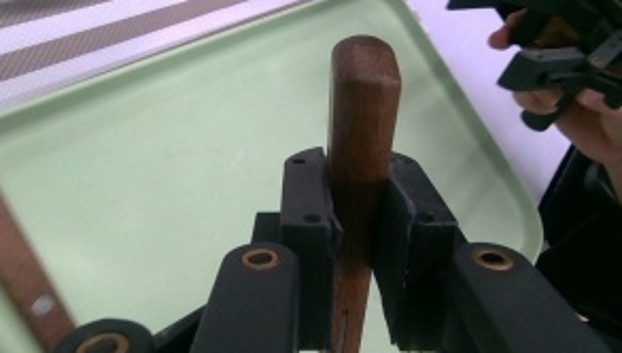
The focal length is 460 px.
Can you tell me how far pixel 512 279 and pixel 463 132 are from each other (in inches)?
14.20

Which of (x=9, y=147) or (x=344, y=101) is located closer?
(x=344, y=101)

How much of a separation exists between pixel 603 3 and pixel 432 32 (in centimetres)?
17.6

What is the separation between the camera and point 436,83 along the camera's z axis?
41.0 cm

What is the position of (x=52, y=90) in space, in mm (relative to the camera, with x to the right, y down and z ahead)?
(-116, -39, 203)

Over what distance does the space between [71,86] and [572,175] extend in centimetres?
52.1

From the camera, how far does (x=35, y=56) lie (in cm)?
20.4

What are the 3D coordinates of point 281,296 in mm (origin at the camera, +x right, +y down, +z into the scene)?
(-4, 17, 64)

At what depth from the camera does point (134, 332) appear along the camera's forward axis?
0.06 meters

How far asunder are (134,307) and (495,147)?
337mm

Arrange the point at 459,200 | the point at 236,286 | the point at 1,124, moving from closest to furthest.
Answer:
the point at 236,286 → the point at 1,124 → the point at 459,200

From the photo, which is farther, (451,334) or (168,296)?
(168,296)

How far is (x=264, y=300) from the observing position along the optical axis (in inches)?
2.49

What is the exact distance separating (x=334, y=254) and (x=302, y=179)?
2.0 centimetres

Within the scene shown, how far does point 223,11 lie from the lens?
0.29 meters

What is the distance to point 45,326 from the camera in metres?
0.16

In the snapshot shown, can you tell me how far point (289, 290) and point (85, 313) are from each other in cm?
14.6

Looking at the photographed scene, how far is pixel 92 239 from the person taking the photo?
189 mm

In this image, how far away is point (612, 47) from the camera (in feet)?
0.85

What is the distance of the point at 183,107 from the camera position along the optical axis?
0.24 m

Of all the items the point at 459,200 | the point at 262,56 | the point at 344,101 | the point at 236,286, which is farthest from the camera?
the point at 459,200

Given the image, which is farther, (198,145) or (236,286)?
(198,145)

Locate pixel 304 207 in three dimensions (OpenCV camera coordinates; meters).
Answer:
(-0.001, 0.006, 0.085)
